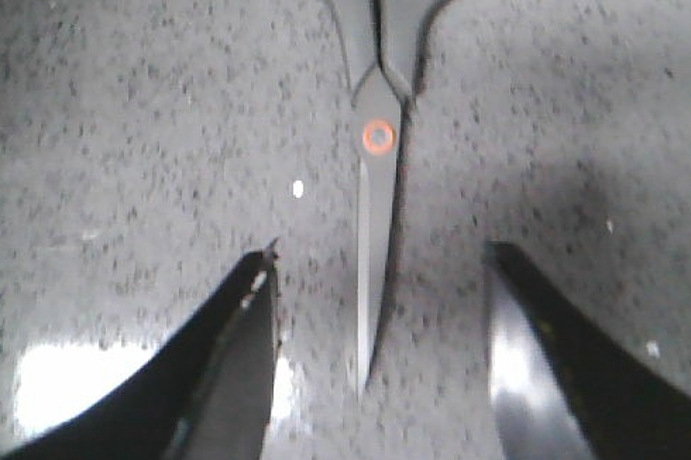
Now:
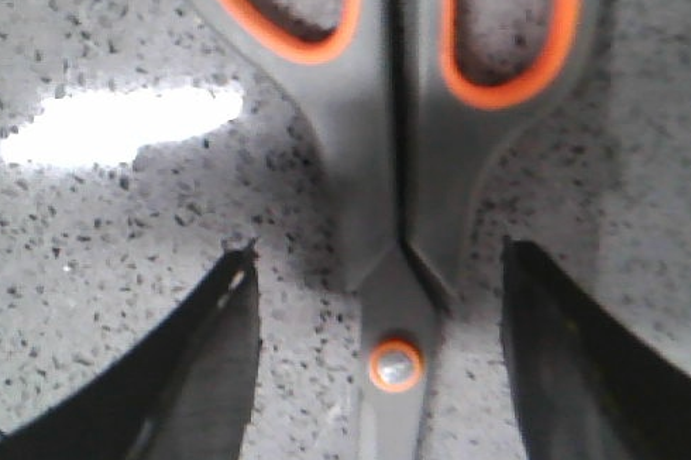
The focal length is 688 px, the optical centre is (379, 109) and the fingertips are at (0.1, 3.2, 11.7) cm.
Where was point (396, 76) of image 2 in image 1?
out of view
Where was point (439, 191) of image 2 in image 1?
[398, 30]
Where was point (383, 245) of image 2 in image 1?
[369, 64]
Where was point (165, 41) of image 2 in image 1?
out of view
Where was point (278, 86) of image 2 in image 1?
out of view
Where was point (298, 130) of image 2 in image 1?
[323, 16]
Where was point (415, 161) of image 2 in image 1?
[384, 14]
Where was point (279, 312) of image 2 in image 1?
[311, 124]
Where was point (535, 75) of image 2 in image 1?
out of view
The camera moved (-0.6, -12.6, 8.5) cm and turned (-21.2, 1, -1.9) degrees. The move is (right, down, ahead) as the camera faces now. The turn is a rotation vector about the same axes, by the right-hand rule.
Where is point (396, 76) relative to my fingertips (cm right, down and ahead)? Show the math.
Match in image 1: out of view, so can't triangulate
Depth ≈ 12.6 cm
Right of the camera = (x − centre x) × depth ÷ focal length = (396 − 379) × 12.6 ÷ 688 = 0.3 cm
Down from the camera = (y − centre y) × depth ÷ focal length = (76 − 109) × 12.6 ÷ 688 = -0.6 cm
From the fingertips = (right, down, depth) − fingertips = (0.3, -0.6, 12.6) − (0.1, 3.2, 11.7) = (0.2, -3.8, 0.9) cm
Between the fingers? no
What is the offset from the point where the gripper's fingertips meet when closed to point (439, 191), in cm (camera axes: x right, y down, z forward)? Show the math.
Match in image 1: (398, 30)
Lens distortion: small
With the camera's turn undone = (398, 30) rotated by (21.2, -1, 1.9) degrees = (395, -252)
Disparity in y = -252 − 191 = -443 px
Pixels from centre = -252 − 109 = -361 px
Depth = (focal length × move down − pixels from centre × move ahead) ÷ disparity = (688 × (-12.6) − (-361) × 8.5) ÷ (-443) = (-8668.8 − (-3068.5)) ÷ (-443) = -5600.3 ÷ (-443) = 12.6 cm
Right of the camera = (x − centre x) × depth ÷ focal length = (439 − 379) × 12.6 ÷ 688 = 1.1 cm
Down from the camera = (y − centre y) × depth ÷ focal length = (191 − 109) × 12.6 ÷ 688 = 1.5 cm
From the fingertips = (right, down, depth) − fingertips = (1.1, 1.5, 12.6) − (0.1, 3.2, 11.7) = (1.0, -1.7, 0.9) cm
Between the fingers? maybe
